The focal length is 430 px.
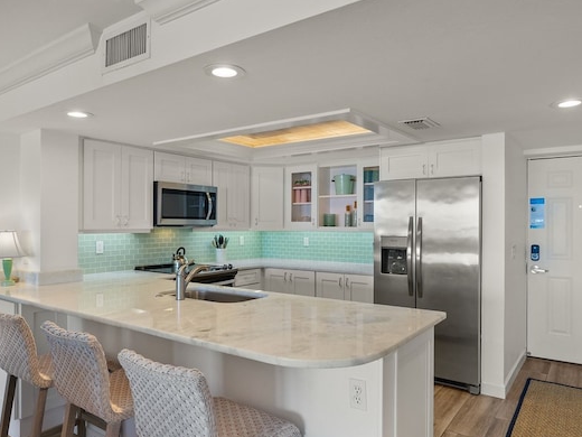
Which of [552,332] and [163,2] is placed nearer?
[163,2]

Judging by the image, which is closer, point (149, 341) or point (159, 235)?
point (149, 341)

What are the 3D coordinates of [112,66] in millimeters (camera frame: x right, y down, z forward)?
(-915, -777, 2239)

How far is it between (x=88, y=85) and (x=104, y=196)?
1.63 metres

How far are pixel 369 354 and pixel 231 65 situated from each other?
4.54 feet

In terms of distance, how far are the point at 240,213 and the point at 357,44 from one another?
3624 millimetres

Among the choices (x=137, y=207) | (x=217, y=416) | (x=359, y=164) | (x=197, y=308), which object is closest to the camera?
(x=217, y=416)

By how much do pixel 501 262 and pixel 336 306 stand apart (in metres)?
1.80

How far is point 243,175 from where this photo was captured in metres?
5.30

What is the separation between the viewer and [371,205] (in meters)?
4.82

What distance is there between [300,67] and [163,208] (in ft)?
8.74

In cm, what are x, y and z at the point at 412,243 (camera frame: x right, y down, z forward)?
(108, 22, 385)

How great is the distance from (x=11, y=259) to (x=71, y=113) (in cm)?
137

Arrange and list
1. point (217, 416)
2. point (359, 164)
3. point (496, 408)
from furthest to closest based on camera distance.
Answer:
point (359, 164), point (496, 408), point (217, 416)

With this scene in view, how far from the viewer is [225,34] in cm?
176

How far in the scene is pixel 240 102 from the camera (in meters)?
2.62

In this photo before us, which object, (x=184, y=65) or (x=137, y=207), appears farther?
(x=137, y=207)

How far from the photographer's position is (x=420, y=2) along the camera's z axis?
146 cm

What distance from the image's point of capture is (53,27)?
7.52ft

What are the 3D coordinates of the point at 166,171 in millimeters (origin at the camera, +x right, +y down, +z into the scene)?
(-1266, -470, 4414)

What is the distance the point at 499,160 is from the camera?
11.6 feet

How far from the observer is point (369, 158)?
4820 millimetres

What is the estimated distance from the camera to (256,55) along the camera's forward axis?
1.88 m
